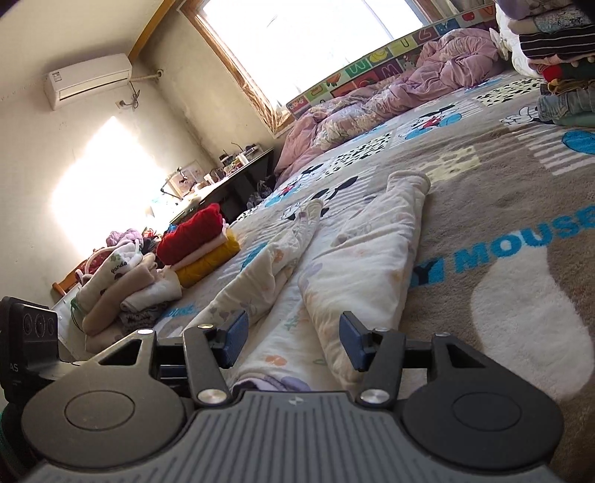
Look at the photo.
Input: Estimate the distance from the camera to pixel <326, 135>. (Unit: centimetres) Number only.
Output: 147.5
Input: Estimate the distance from the camera to pixel <423, 306>. (Unit: centimetres) Number only.
Output: 19.5
Input: Estimate the distance from the camera to pixel <243, 163>. (Unit: centimetres) Number only.
Output: 194.0
Input: Estimate the distance from the camera to pixel <499, 177>. (Unit: centimetres) Number only.
Output: 25.9
Input: Estimate the distance from the camera to pixel <498, 193>. (Unit: centimetres) Number only.
Output: 23.7
Input: Estimate the distance from the camera to pixel <358, 180>. (Unit: centimetres) Number only.
Output: 58.6
Input: camera to pixel <140, 84> distance pls
(Unit: centimetres) Number only.
Output: 196.6
